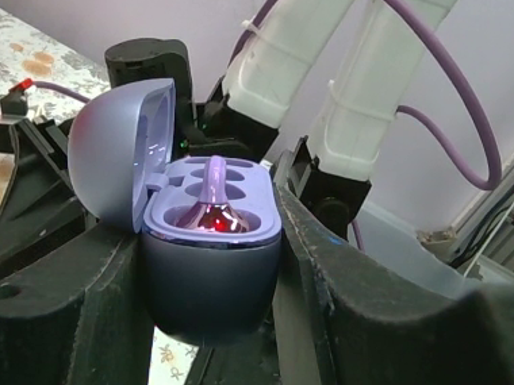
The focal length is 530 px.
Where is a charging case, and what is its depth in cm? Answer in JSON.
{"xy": [207, 280], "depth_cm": 9.2}
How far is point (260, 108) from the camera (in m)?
0.456
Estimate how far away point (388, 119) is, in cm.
47.1
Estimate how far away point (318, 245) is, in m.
0.098
